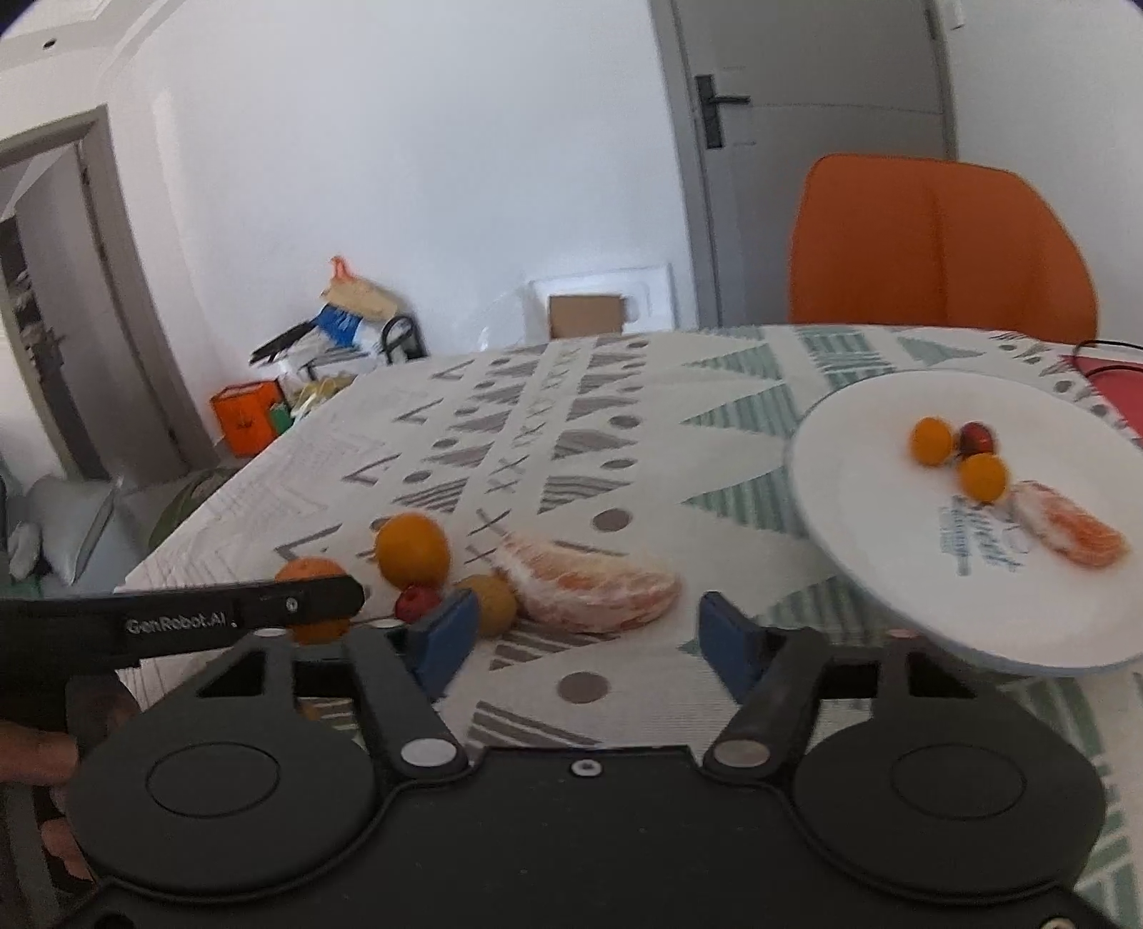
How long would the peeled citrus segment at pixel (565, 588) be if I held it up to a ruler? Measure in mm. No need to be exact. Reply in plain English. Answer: End to end, the peeled citrus segment at pixel (565, 588) spans about 72 mm.
